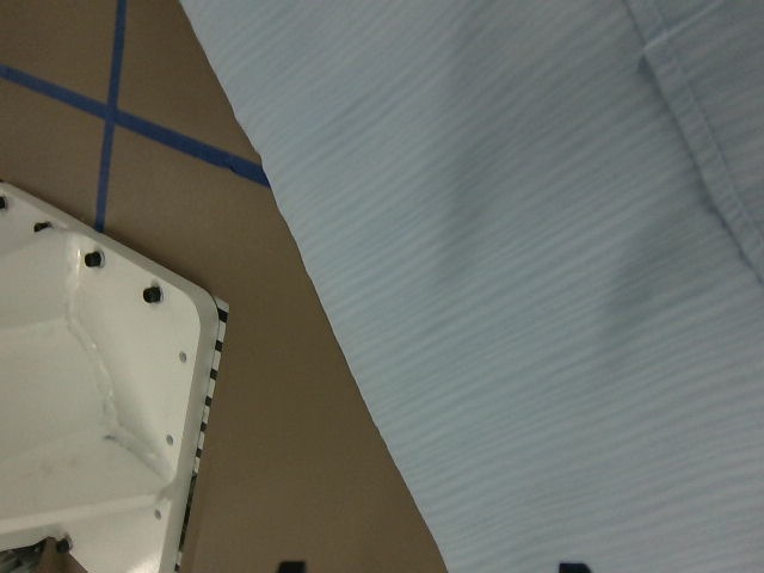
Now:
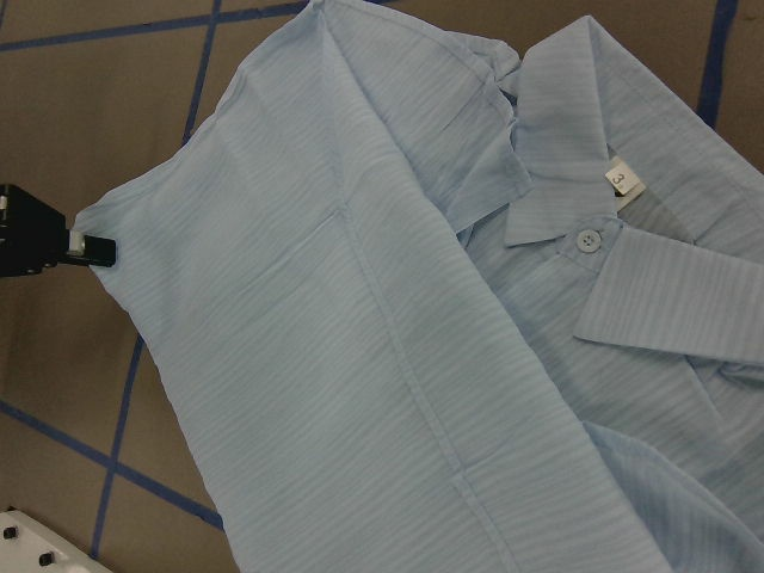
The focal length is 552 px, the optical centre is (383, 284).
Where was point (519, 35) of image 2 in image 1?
out of view
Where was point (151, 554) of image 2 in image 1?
[168, 221]
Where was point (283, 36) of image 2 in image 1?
out of view
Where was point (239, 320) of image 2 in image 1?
out of view
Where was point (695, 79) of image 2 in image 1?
out of view
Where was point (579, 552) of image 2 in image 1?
out of view
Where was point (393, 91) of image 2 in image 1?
out of view
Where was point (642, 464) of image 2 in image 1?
out of view
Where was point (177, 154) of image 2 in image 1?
out of view
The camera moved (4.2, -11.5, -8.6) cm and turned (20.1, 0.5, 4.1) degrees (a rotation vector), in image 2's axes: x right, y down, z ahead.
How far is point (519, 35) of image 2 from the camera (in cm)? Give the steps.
Same point in image 1: out of view, so can't triangulate
Estimated depth ≈ 33.8 cm
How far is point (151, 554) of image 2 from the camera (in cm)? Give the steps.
Same point in image 1: (168, 221)
Lens distortion: small
With the camera's turn undone = (168, 221) rotated by (-20.1, -0.5, -4.1) degrees = (159, 434)
Parallax in y = 434 − 554 = -120 px
Pixels from centre = 434 − 284 = 150 px
Depth = (focal length × move down − pixels from centre × move ahead) ÷ parallax = (552 × (-11.5) − 150 × (-8.6)) ÷ (-120) = (-6348 − (-1290)) ÷ (-120) = -5058 ÷ (-120) = 42.1 cm
